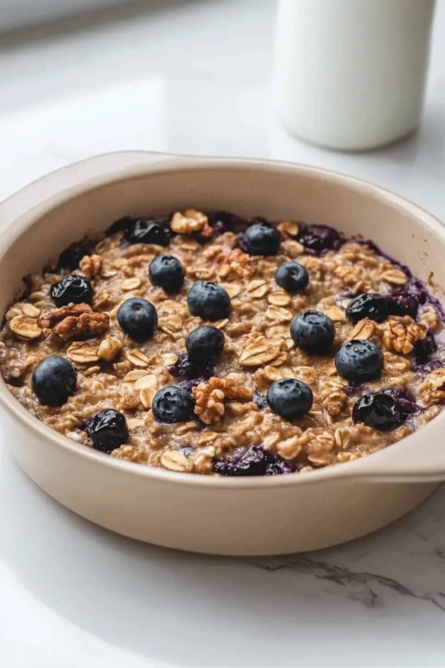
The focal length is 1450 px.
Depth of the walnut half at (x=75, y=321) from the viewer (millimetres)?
553 mm.
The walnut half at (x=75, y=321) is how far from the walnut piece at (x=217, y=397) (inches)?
2.7 in.
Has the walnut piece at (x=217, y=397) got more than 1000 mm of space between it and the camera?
No.
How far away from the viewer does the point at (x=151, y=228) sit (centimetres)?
60.2 cm.
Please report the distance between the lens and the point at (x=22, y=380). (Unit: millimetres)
537 mm.
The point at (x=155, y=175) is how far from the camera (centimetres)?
60.1 cm.
